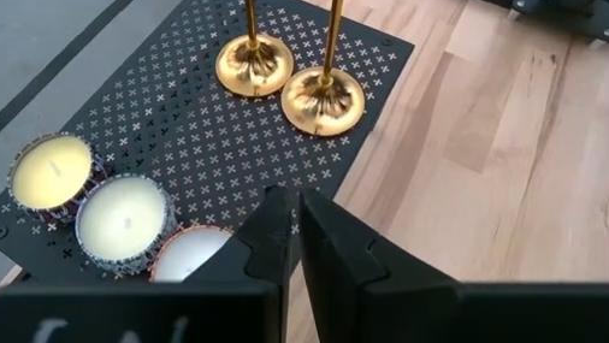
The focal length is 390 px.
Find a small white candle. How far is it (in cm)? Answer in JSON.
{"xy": [197, 243], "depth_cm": 23.6}
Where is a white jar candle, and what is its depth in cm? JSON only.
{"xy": [125, 219], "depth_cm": 24.6}
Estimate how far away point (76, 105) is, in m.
1.486
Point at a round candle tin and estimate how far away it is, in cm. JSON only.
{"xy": [58, 170], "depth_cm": 26.5}
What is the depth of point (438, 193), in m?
0.426
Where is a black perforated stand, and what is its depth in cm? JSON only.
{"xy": [213, 142], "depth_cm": 31.0}
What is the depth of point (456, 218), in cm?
41.2
